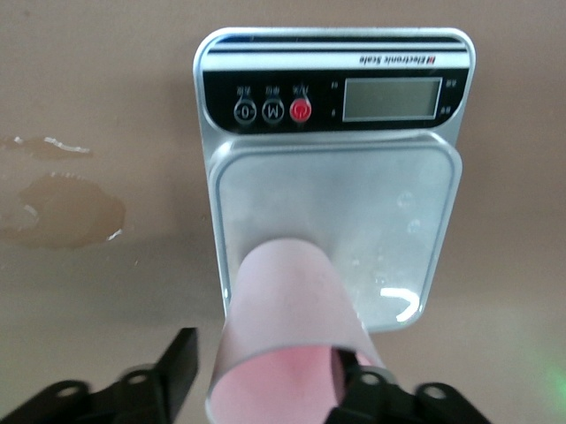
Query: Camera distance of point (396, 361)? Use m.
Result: 0.336 m
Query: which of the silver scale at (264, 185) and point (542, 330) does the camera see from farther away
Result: point (542, 330)
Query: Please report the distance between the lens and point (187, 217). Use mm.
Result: 226 mm
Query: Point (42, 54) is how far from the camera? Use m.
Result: 0.169 m
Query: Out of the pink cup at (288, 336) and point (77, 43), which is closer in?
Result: the pink cup at (288, 336)
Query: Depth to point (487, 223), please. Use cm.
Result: 26.3 cm
